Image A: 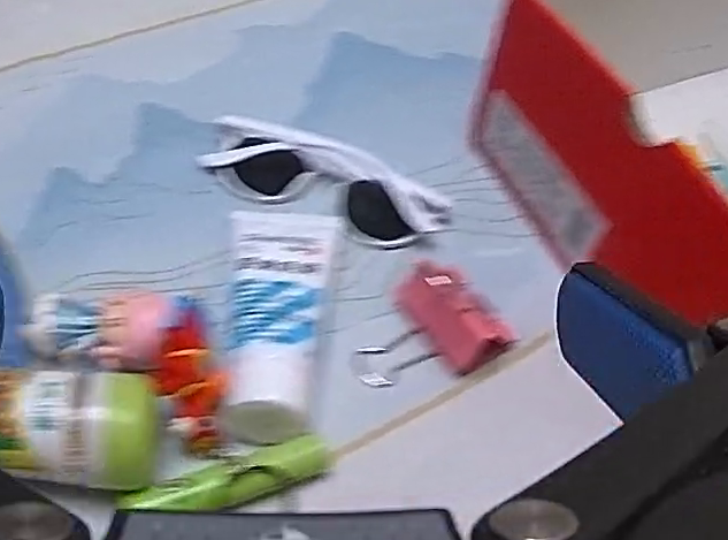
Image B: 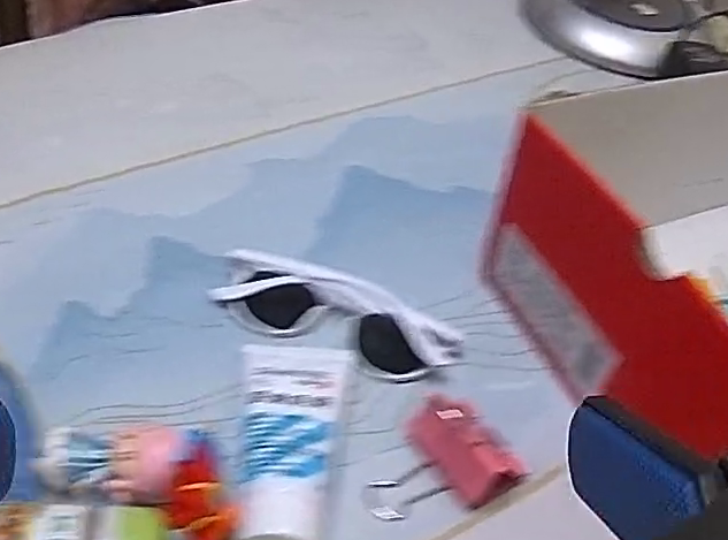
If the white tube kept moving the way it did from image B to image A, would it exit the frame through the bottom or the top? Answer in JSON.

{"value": "the top"}

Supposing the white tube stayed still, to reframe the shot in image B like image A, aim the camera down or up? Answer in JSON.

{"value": "down"}

